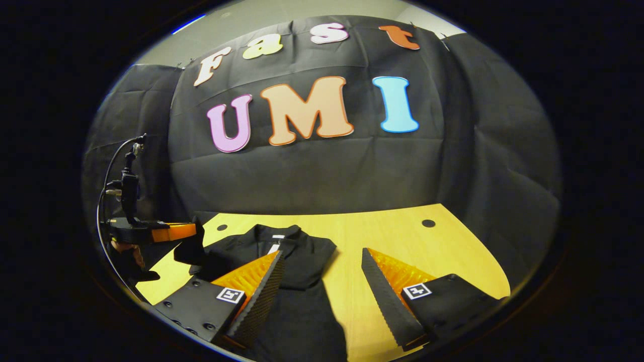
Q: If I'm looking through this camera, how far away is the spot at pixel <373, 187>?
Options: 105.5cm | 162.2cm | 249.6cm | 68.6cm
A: 68.6cm
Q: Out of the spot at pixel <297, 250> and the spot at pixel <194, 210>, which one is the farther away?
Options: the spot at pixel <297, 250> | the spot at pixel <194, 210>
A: the spot at pixel <194, 210>
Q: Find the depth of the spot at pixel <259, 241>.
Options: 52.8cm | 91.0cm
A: 52.8cm
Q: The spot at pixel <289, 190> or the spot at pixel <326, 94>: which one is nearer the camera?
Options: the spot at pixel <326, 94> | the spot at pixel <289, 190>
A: the spot at pixel <326, 94>
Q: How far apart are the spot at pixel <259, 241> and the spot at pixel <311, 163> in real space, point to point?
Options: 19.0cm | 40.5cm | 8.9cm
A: 40.5cm
